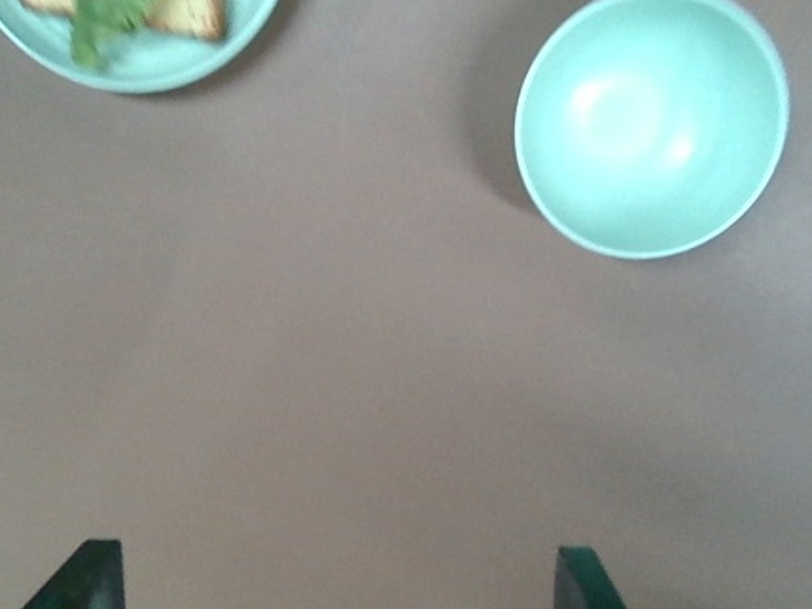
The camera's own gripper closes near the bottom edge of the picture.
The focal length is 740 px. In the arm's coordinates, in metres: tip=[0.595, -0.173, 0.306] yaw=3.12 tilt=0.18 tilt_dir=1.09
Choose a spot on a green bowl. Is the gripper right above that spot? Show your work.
Green bowl: pixel (652, 112)
Going straight down, the gripper lands at: (407, 288)
Gap right in the picture ≈ 0.139 m
Gap up in the picture ≈ 0.104 m
Picture right, in the arm's axes = (cos(yaw), sin(yaw)) = (cos(3.12), sin(3.12)) = (-1.000, 0.022)
Picture up, in the arm's axes = (-sin(yaw), cos(yaw)) = (-0.022, -1.000)
Move = gap right × picture right + gap up × picture up = 0.139 × (-1.000, 0.022) + 0.104 × (-0.022, -1.000) = (-0.141, -0.101) m
Goal = tip + move = (0.595, -0.173) + (-0.141, -0.101) = (0.454, -0.274) m
Distance to move = √((-0.141)² + (-0.101)²) = 0.173 m
Lined up (within 0.02 m)? 0.173 ≥ 0.02, so no
